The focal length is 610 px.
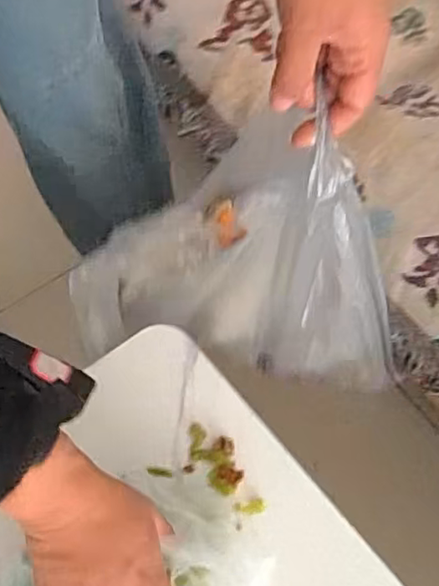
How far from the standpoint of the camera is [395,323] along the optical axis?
0.691 metres

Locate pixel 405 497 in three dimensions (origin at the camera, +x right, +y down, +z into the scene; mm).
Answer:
(286, 324, 965)

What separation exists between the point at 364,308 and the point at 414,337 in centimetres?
11.7

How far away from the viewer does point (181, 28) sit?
0.820 m

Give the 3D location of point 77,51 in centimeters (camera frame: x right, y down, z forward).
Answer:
(-13.3, -21.1, 59.3)

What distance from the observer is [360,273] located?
58.3 centimetres

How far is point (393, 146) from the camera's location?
742 mm

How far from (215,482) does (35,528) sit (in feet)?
0.608

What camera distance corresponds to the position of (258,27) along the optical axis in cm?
80.3

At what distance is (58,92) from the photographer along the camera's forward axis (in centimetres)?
61.1

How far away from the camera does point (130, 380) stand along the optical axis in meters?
0.526

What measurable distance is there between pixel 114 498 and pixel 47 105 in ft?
1.384

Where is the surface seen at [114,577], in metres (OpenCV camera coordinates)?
(-0.061, 0.166, 0.330)

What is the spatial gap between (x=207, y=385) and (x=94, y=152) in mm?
342

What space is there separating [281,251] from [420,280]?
0.216 meters

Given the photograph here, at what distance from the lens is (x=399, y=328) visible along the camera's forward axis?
68.8 cm

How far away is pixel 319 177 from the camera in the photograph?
43.5 cm
